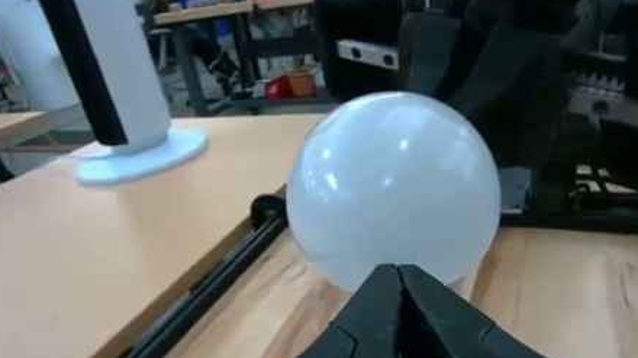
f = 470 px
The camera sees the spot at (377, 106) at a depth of 4.9 inches.
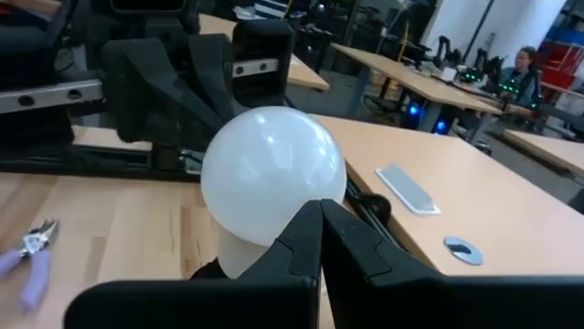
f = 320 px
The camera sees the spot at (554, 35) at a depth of 198.1 inches.
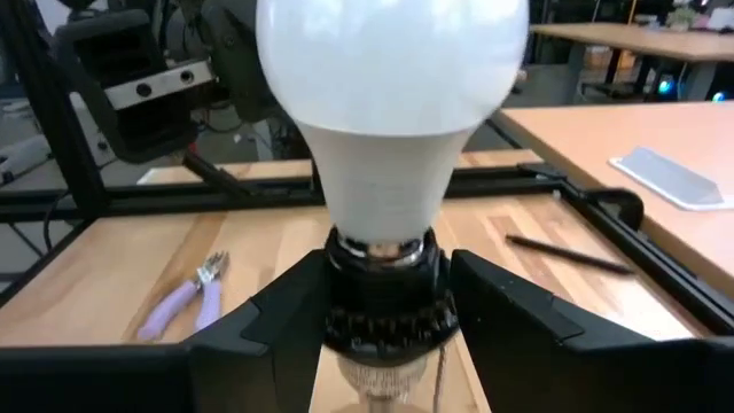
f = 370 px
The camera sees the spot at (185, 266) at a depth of 17.6 inches.
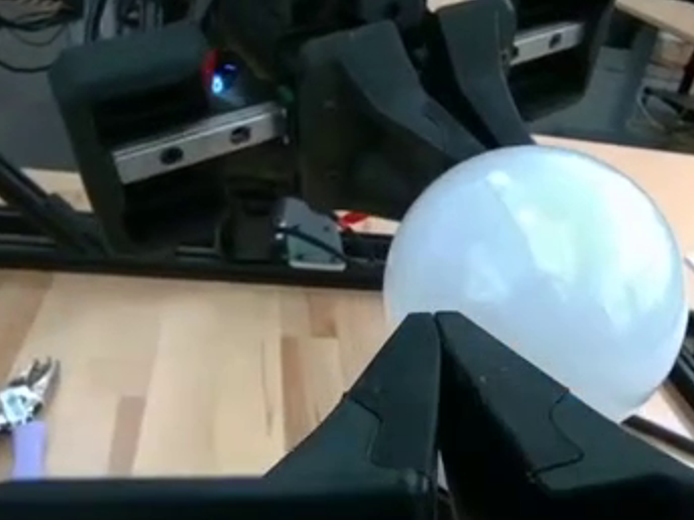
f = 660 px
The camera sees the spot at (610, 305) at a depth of 5.4 inches.
